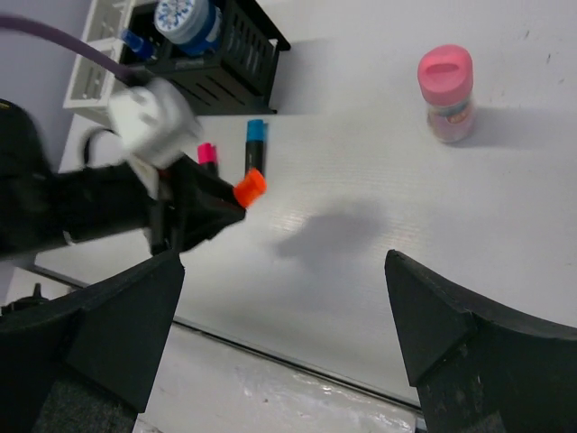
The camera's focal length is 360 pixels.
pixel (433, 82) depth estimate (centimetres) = 28.3
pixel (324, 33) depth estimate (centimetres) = 49.2
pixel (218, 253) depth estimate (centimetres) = 50.4
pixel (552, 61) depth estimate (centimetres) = 35.7
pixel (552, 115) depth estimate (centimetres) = 34.8
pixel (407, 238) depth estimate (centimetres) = 38.9
